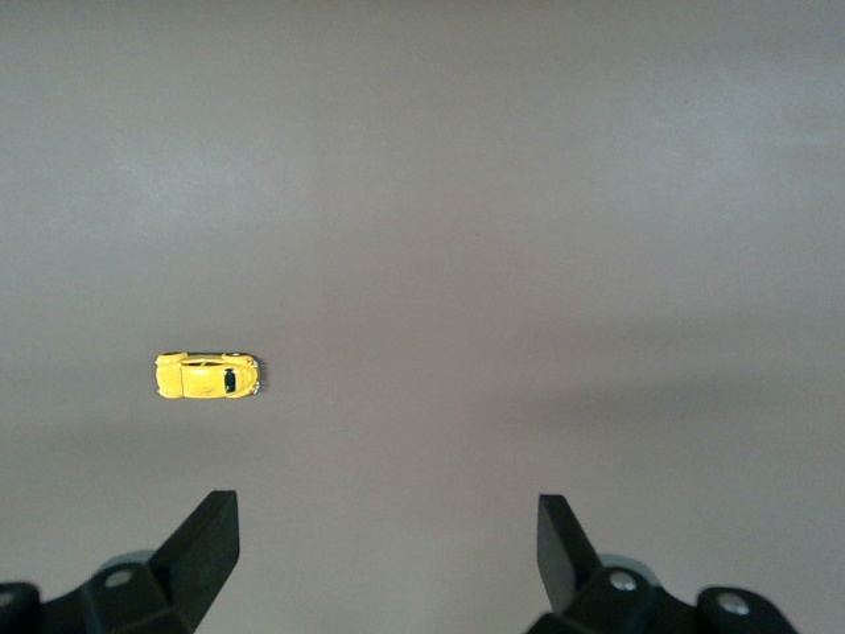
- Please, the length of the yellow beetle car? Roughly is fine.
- 4 inches.
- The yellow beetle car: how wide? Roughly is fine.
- 2 inches.
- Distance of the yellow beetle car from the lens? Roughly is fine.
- 20 inches.
